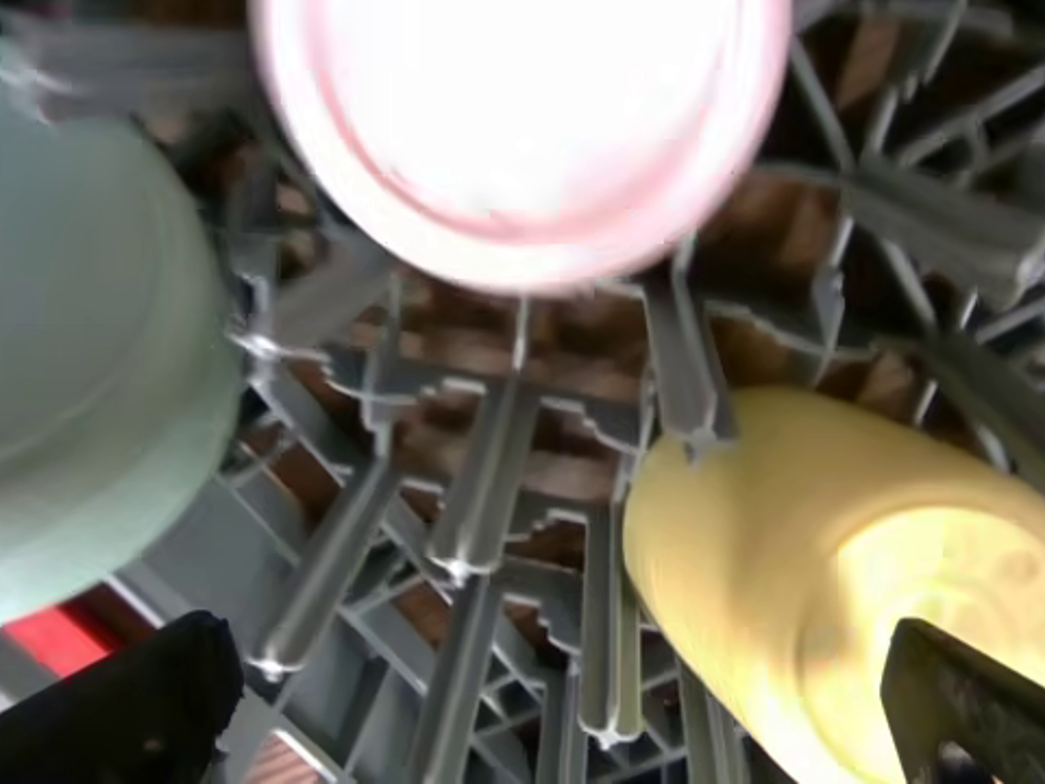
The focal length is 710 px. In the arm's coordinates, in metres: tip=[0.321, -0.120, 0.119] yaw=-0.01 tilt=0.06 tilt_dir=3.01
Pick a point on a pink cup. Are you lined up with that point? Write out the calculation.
Pink cup: pixel (517, 120)
Going straight down, the gripper lands at: (581, 338)
Error right in the picture ~ -0.005 m
Error up in the picture ~ 0.067 m
Picture right, in the arm's axes = (cos(yaw), sin(yaw)) = (cos(-0.01), sin(-0.01)) = (1.000, -0.010)
Picture up, in the arm's axes = (-sin(yaw), cos(yaw)) = (0.010, 1.000)
Move = error right * picture right + error up * picture up = -0.005 * (1.000, -0.010) + 0.067 * (0.010, 1.000) = (-0.004, 0.067) m
New position = tip + move = (0.321, -0.120) + (-0.004, 0.067) = (0.317, -0.053) m
Length of the move = sqrt((-0.004)**2 + 0.067**2) = 0.067 m
Lined up (within 0.02 m)? 0.067 >= 0.02, so no
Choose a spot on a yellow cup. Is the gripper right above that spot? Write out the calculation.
Yellow cup: pixel (865, 591)
Going straight down, the gripper lands at: (581, 338)
Error right in the picture ~ 0.050 m
Error up in the picture ~ -0.006 m
Picture right, in the arm's axes = (cos(yaw), sin(yaw)) = (cos(-0.01), sin(-0.01)) = (1.000, -0.010)
Picture up, in the arm's axes = (-sin(yaw), cos(yaw)) = (0.010, 1.000)
Move = error right * picture right + error up * picture up = 0.050 * (1.000, -0.010) + (-0.006) * (0.010, 1.000) = (0.050, -0.007) m
New position = tip + move = (0.321, -0.120) + (0.050, -0.007) = (0.371, -0.127) m
Length of the move = sqrt(0.050**2 + (-0.007)**2) = 0.050 m
Lined up (within 0.02 m)? 0.050 >= 0.02, so no
